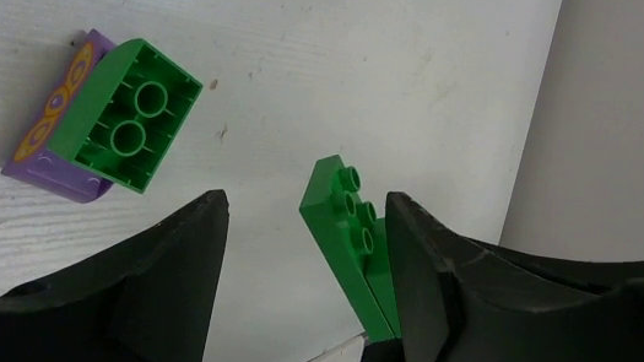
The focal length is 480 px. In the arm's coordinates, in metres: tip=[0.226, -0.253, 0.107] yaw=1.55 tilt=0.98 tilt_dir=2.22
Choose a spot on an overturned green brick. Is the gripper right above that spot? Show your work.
Overturned green brick: pixel (133, 115)
Going straight down, the gripper lands at: (312, 199)
Gap right in the picture ≈ -0.020 m
Gap up in the picture ≈ 0.019 m
Picture right, in the arm's axes = (cos(yaw), sin(yaw)) = (cos(1.55), sin(1.55)) = (0.021, 1.000)
Picture up, in the arm's axes = (-sin(yaw), cos(yaw)) = (-1.000, 0.021)
Move = gap right · picture right + gap up · picture up = -0.020 · (0.021, 1.000) + 0.019 · (-1.000, 0.021) = (-0.019, -0.020) m
Goal = tip + move = (0.226, -0.253) + (-0.019, -0.020) = (0.207, -0.273) m
Length of the move = √((-0.019)² + (-0.020)²) = 0.028 m
Lined up (within 0.02 m)? 0.028 ≥ 0.02, so no
